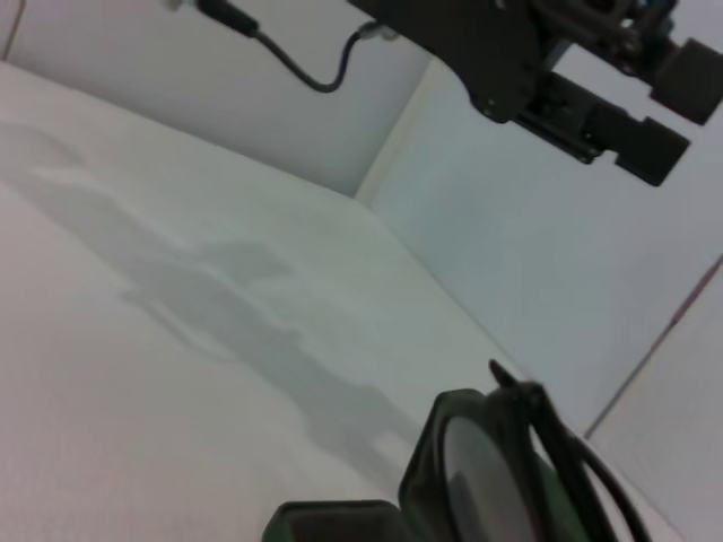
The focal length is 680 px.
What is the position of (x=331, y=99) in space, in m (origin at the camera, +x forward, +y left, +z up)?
(0.760, 0.042, 0.192)

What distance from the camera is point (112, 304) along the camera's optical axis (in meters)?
0.382

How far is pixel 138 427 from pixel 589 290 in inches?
18.92

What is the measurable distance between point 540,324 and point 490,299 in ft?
0.197

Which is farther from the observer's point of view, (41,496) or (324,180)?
(324,180)

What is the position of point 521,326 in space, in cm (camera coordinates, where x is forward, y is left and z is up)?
(69.1, -15.4, -5.4)

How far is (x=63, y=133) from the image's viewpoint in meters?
0.548

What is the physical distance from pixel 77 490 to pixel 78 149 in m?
0.351

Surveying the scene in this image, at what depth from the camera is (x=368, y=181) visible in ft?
2.834

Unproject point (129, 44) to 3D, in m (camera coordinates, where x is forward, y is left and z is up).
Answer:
(0.632, 0.219, 0.209)

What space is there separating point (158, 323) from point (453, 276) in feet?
1.391

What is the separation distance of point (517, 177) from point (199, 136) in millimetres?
341

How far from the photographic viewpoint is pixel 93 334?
0.348 metres

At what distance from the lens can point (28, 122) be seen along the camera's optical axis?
532 millimetres

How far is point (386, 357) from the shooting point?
1.698ft

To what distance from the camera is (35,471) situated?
25.6cm

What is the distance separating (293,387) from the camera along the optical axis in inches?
15.99

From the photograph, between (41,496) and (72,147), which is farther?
(72,147)

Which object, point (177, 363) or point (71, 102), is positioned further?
point (71, 102)

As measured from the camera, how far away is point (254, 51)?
68.6 cm

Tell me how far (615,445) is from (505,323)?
0.503 feet

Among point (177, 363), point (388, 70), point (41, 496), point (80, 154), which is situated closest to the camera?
point (41, 496)

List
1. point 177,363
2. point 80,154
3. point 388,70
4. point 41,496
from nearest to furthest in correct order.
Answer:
point 41,496
point 177,363
point 80,154
point 388,70
